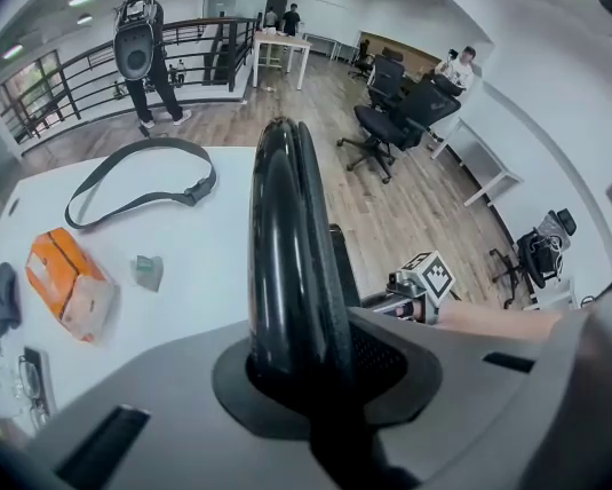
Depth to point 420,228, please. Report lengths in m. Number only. 1.37
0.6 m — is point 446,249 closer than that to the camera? no
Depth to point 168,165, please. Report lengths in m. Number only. 0.26
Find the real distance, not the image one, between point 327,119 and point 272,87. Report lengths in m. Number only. 1.19
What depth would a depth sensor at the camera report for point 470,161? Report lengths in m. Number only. 2.05
